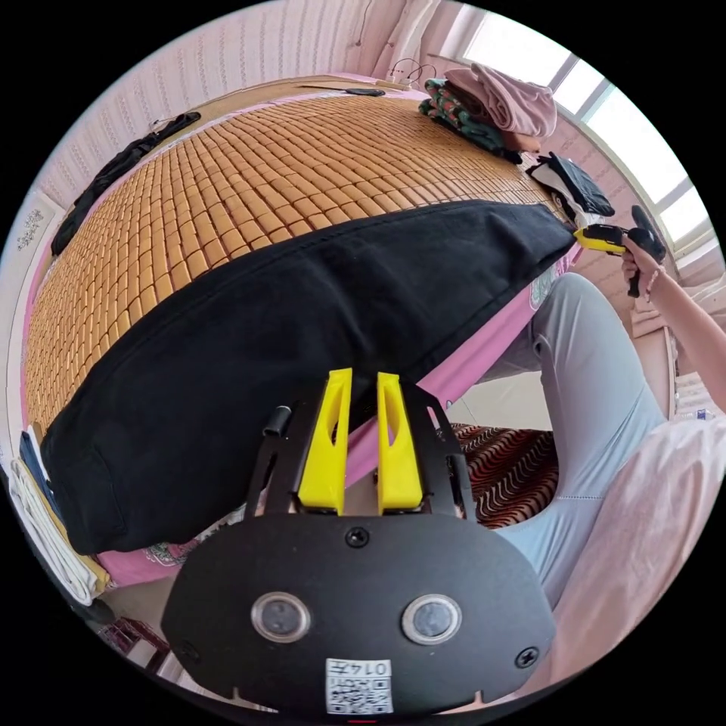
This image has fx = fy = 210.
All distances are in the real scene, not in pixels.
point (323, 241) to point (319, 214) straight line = 70mm.
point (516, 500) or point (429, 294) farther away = Point (516, 500).
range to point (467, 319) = 214mm.
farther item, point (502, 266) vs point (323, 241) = Point (502, 266).
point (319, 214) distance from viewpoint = 222mm.
